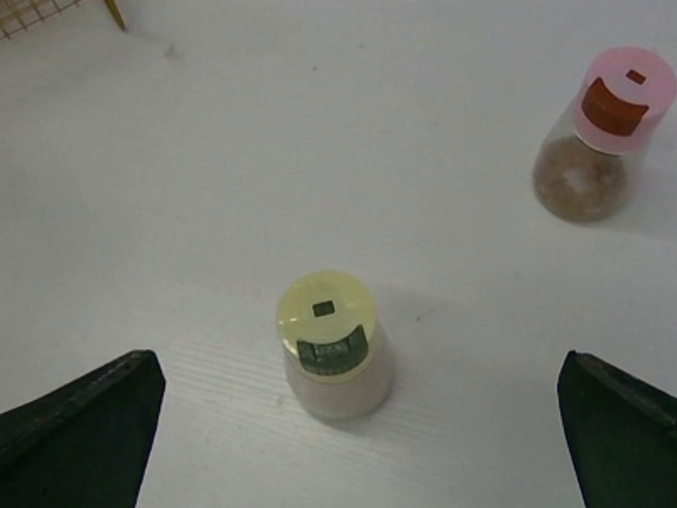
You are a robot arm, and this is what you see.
Operator: Not the pixel distance, the real one: how far is the point at (503, 124) from the point at (439, 355)?
(A) 17.0 cm
(B) 33.3 cm
Robot: (A)
Operator: I want to know how far the point at (179, 414) is from the point at (522, 142).
(A) 7.3 cm
(B) 3.7 cm
(C) 28.4 cm
(D) 14.4 cm
Robot: (C)
Operator: depth from camera for the point at (218, 159)
(A) 21.2 cm
(B) 9.7 cm
(C) 46.4 cm
Robot: (C)
Operator: how far away is the point at (216, 53) from the camera in this shot
(A) 50.0 cm
(B) 17.9 cm
(C) 29.9 cm
Robot: (A)
